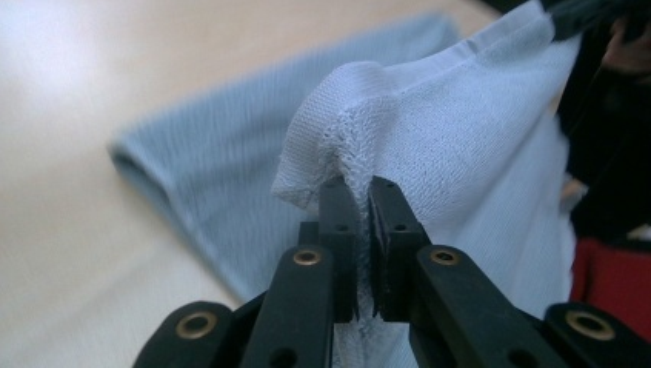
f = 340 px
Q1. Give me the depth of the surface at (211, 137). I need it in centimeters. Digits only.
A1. 17.3

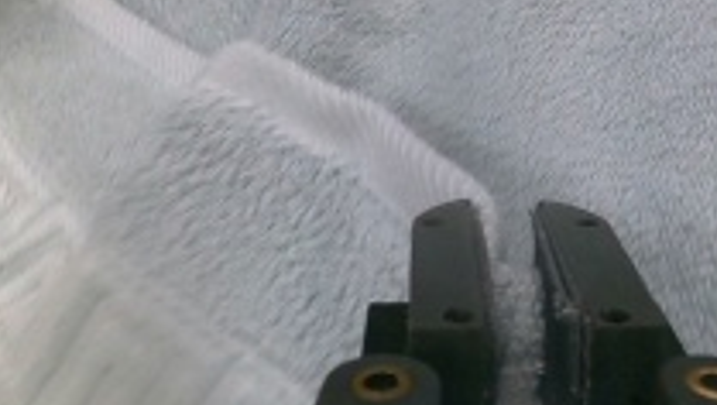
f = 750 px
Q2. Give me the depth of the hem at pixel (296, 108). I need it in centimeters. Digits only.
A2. 19.1

